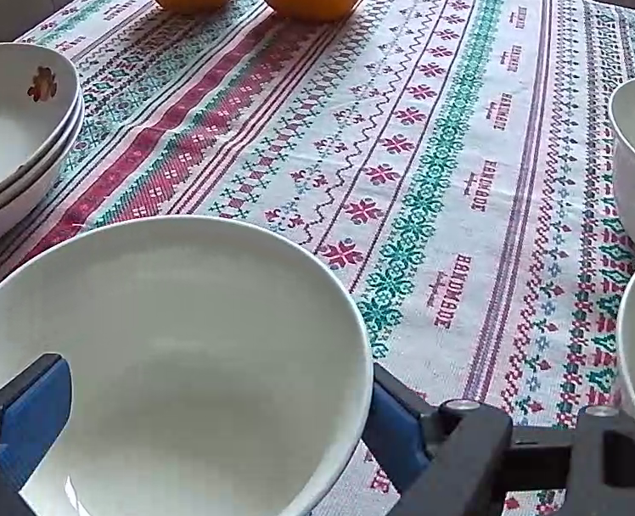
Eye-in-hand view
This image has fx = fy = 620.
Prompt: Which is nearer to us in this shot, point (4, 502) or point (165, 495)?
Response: point (4, 502)

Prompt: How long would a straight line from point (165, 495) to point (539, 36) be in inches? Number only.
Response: 15.4

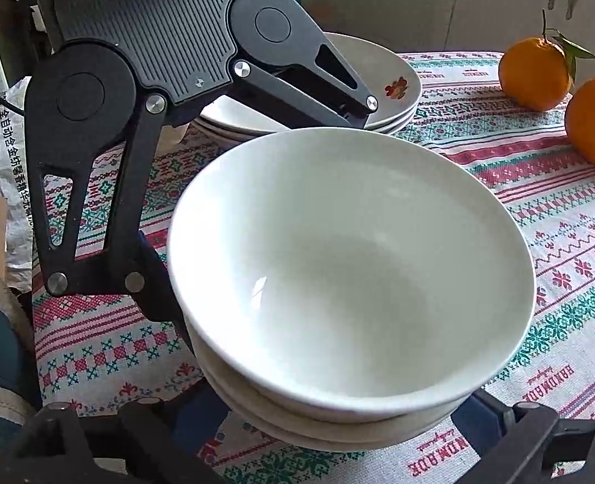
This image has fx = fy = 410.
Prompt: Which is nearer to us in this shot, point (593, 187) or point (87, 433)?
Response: point (87, 433)

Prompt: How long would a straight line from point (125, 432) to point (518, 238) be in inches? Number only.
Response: 4.8

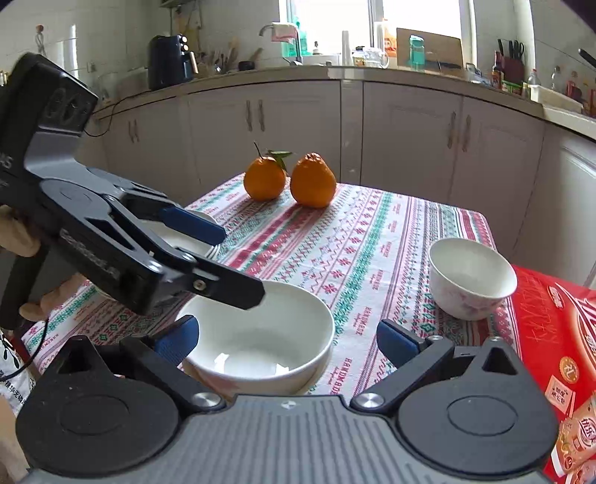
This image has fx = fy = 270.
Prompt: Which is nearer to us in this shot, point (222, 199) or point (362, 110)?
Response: point (222, 199)

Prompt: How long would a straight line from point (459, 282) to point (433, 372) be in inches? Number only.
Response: 11.0

